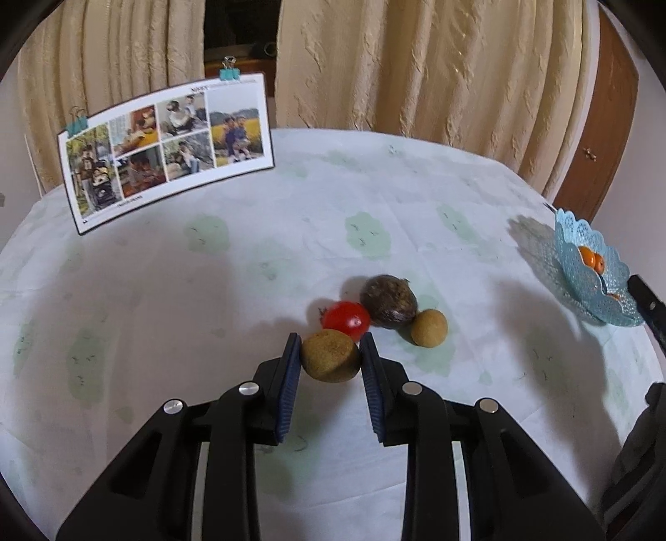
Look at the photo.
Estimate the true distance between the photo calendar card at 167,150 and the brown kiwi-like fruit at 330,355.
I'd say 303 mm.
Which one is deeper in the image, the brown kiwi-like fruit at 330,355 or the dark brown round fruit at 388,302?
My answer is the dark brown round fruit.
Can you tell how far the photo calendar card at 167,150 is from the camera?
It's 239 mm away.
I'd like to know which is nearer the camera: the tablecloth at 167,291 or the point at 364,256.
The tablecloth at 167,291 sits closer.
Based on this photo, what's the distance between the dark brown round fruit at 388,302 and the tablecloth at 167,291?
It's about 164 mm.
